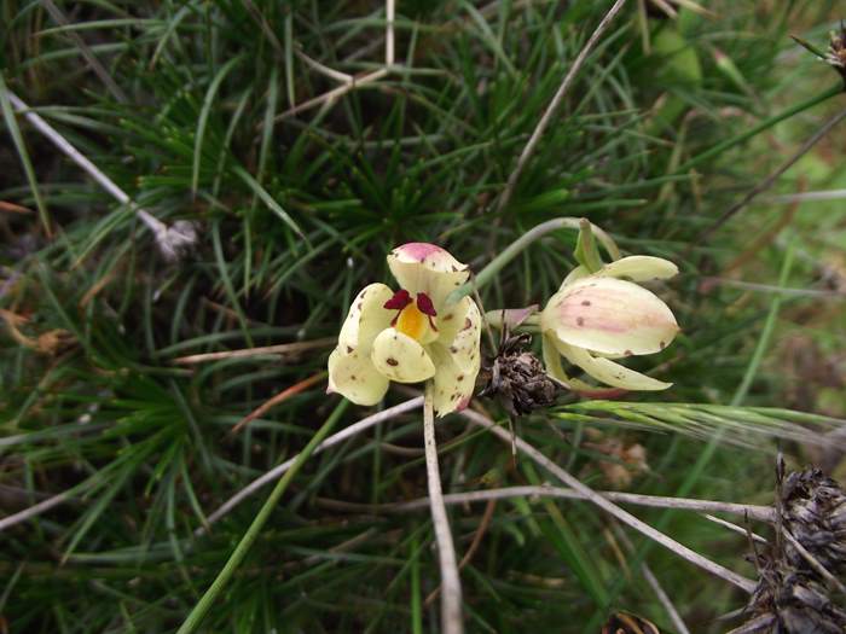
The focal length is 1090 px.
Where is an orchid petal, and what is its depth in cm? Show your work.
Position in the image: (609, 318)
Opposite edges: (544, 309), (678, 329)
Size in the image = √((678 − 544)² + (329 − 309)²) = 135 px
Real size ≈ 2.4 cm
Distance from the camera = focal length × real size / size in the image = 1090 × 2.4 / 135 = 19.4 cm
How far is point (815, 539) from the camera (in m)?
0.175
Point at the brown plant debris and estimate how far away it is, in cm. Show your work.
Position in the image: (519, 377)
Opposite edges: (503, 331), (534, 408)
Size in the image = √((534 − 503)² + (408 − 331)²) = 83 px
Real size ≈ 1.5 cm
Distance from the camera = focal length × real size / size in the image = 1090 × 1.5 / 83 = 19.7 cm
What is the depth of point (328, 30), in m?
0.269
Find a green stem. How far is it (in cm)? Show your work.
Position in the image: (522, 245)
Opposite edges: (446, 300), (595, 225)
Size in the image = √((595 − 446)² + (300 − 225)²) = 167 px
Real size ≈ 3.2 cm
Distance from the camera = focal length × real size / size in the image = 1090 × 3.2 / 167 = 20.9 cm
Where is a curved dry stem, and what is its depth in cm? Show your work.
Position in the image: (612, 506)
Opposite edges: (462, 412), (749, 593)
Size in the image = √((749 − 462)² + (593 − 412)²) = 339 px
Real size ≈ 6.1 cm
Distance from the camera = focal length × real size / size in the image = 1090 × 6.1 / 339 = 19.6 cm
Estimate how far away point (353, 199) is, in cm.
25.2
